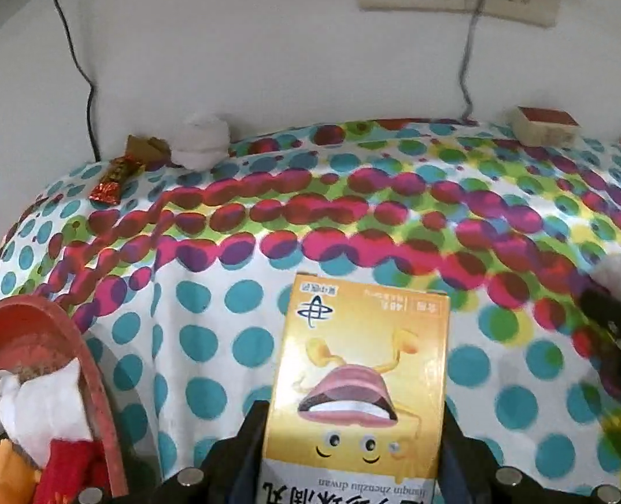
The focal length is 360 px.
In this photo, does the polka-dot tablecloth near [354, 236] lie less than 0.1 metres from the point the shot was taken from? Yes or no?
no
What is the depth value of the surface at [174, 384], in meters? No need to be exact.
about 0.17 metres
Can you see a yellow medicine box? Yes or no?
yes
